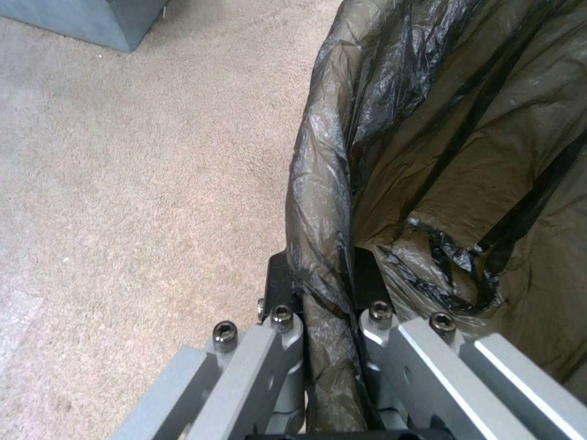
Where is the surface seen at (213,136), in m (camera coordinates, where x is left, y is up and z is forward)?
(0.122, 0.097, 0.452)

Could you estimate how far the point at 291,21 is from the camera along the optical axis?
1.814 feet

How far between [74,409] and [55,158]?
11.44 inches

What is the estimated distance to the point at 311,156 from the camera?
12.1cm

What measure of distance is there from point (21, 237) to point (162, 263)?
20.2 cm

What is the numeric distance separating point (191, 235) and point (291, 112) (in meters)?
0.21

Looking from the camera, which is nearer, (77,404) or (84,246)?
(77,404)

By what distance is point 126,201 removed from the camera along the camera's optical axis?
41.1 cm

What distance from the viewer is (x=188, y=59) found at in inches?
20.64

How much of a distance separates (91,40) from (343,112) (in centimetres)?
61.5

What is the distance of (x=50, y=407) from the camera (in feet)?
1.03

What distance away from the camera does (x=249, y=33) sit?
0.54m

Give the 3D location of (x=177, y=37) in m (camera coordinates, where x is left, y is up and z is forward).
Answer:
(0.217, 0.257, 0.552)

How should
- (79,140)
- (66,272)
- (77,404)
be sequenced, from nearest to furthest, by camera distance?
(77,404), (66,272), (79,140)

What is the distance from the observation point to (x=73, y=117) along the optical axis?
18.94 inches

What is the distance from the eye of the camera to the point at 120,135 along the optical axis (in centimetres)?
45.9

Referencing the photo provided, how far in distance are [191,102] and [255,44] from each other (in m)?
0.14

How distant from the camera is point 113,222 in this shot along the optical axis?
15.66 inches

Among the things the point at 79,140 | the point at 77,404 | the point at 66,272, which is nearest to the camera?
the point at 77,404

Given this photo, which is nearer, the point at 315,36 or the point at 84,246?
the point at 84,246

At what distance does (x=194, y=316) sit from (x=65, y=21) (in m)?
0.51

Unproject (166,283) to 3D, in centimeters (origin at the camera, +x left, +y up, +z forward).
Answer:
(15.5, -5.6, 36.3)

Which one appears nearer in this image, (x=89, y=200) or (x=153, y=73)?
(x=89, y=200)
